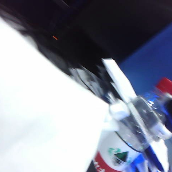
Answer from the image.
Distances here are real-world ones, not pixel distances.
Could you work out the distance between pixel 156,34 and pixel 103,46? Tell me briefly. I get 0.236 metres.
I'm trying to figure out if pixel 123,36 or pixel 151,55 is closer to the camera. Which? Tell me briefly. Pixel 123,36, I think.
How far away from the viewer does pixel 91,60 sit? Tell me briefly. The depth is 0.616 metres.
